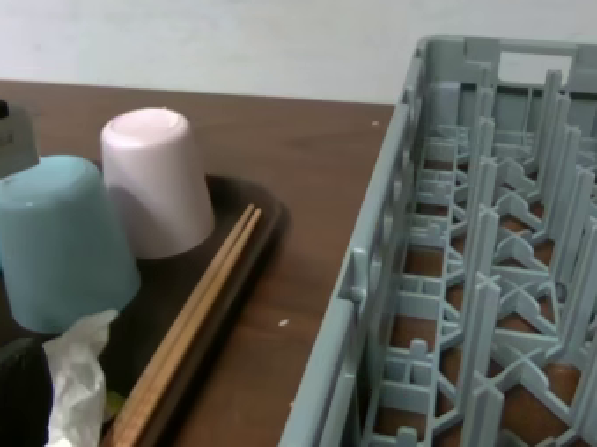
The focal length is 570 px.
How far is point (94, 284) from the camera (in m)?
0.32
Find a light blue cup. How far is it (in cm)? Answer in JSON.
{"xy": [71, 275], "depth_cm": 31.3}
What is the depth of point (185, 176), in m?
0.38
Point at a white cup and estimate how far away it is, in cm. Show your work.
Pixel: (152, 161)
Edges: (137, 110), (173, 253)
Size in pixels = √((173 - 137)² + (253 - 110)²) = 147 px
Real size ≈ 9.9 cm
Depth = focal length × real size / size in pixels = 570 × 9.9 / 147 = 38.4 cm
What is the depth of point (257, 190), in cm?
46.1
